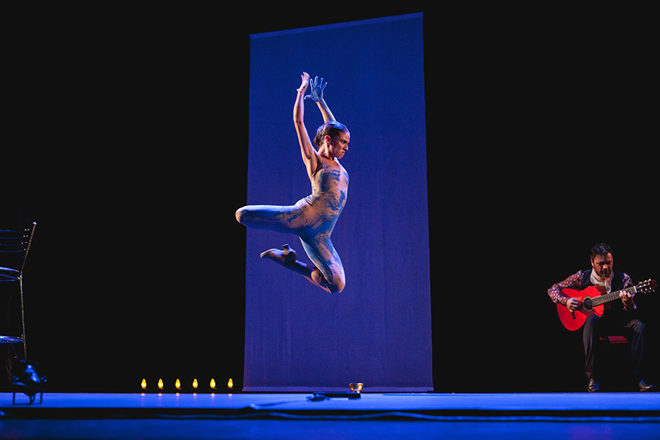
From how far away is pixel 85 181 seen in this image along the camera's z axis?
20.9 ft

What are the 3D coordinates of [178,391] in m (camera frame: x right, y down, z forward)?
(-1.35, 1.54, 5.50)

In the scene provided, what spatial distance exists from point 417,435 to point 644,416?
1.07 metres

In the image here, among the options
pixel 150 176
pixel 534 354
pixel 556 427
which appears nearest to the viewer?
pixel 556 427

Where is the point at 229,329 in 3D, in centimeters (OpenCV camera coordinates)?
(-98, 107, 600)

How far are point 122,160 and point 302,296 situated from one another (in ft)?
7.82

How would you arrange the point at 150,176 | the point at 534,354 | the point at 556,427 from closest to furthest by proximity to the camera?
1. the point at 556,427
2. the point at 534,354
3. the point at 150,176

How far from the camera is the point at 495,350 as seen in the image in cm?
539

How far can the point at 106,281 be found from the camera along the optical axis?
621cm

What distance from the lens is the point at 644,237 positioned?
207 inches

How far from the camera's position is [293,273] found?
5965 mm

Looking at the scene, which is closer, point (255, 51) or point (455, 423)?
point (455, 423)

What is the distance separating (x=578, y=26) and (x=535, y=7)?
1.39 ft

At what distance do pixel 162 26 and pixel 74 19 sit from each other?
86 cm

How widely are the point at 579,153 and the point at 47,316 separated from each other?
532 cm

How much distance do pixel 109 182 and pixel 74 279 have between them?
3.45 ft

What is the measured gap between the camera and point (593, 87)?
5.53 meters

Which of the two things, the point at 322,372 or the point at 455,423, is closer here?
the point at 455,423

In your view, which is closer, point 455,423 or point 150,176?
point 455,423

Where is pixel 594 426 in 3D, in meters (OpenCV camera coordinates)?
(1.13, 0.88, 2.63)

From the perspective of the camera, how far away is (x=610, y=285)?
198 inches

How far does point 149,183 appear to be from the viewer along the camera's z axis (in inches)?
250

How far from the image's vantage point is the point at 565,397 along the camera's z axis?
3504 mm
